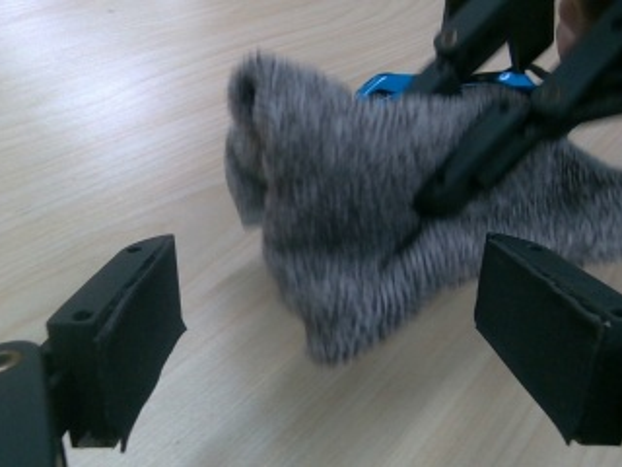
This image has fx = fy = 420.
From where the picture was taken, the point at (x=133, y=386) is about 66 millimetres away.
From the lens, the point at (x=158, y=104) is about 263 millimetres away.
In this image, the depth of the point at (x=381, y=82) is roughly 276 millimetres.
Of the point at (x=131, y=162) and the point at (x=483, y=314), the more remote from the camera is the point at (x=131, y=162).
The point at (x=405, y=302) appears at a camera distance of 129 millimetres.
